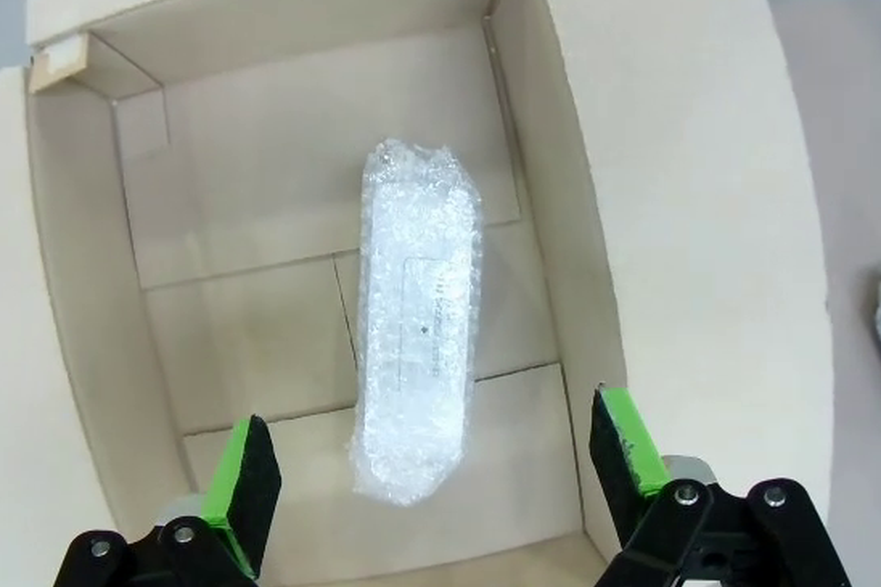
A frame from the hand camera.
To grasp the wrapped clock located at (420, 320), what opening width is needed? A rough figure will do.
about 2 inches
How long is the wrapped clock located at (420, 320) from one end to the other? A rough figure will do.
about 7 inches
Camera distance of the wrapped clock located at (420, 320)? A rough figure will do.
about 10 inches
